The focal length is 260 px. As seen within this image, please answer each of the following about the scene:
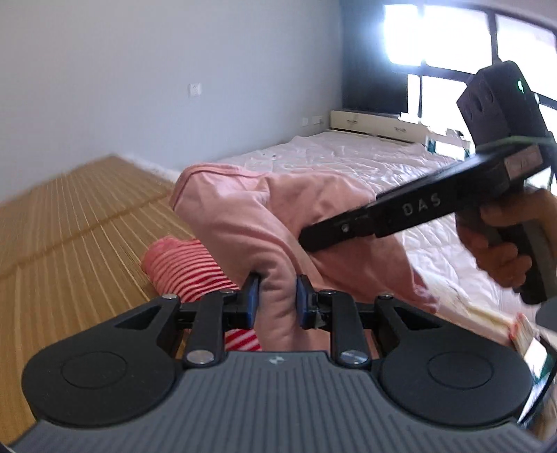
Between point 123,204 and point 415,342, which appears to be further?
point 123,204

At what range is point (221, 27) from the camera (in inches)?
58.19

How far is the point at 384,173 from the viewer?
167.1 centimetres

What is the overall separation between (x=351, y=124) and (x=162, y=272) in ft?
9.377

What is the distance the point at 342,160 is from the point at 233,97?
0.981m

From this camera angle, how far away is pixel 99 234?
48.9cm

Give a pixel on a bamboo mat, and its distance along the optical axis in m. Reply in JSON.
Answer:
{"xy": [69, 223], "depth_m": 0.539}

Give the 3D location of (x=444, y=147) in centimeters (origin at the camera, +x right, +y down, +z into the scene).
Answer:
(164.5, -76.2, 214.4)

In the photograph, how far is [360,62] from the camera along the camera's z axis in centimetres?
265.2

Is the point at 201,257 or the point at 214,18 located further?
the point at 214,18

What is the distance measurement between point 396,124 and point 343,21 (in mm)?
1583

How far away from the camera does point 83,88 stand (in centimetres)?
96.1

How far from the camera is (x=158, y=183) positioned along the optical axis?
738 mm

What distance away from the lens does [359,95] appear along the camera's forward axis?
2843 mm

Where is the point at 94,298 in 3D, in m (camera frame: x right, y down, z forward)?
(-0.298, 0.120, 0.326)

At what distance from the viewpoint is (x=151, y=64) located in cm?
123.4

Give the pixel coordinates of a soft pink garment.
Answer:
(243, 223)

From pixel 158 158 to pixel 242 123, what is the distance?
0.761 metres

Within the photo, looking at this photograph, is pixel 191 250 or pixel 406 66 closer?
pixel 191 250
